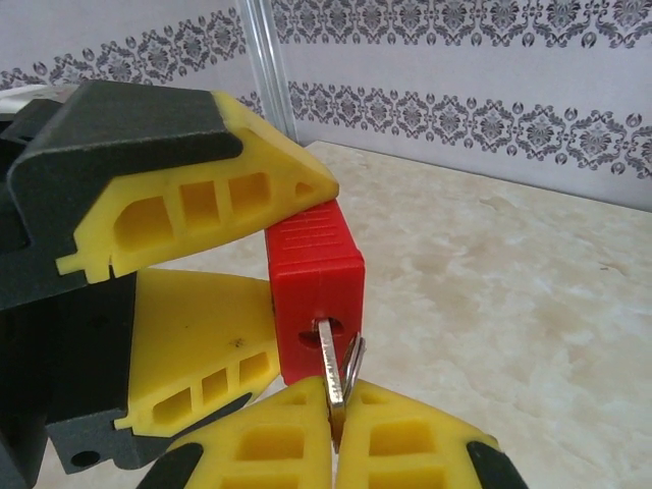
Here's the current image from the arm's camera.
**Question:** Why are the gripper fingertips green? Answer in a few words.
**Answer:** They're yellow, not green

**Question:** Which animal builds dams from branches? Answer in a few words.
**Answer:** The beaver

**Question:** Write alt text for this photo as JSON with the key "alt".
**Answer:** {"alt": "Yellow and black grippers hold a red block-shaped lock with a metal key in it, above a beige marbled surface near patterned walls."}

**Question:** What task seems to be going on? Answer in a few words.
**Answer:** Using a key in a lock

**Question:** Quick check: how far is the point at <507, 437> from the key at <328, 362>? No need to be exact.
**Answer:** 26 cm

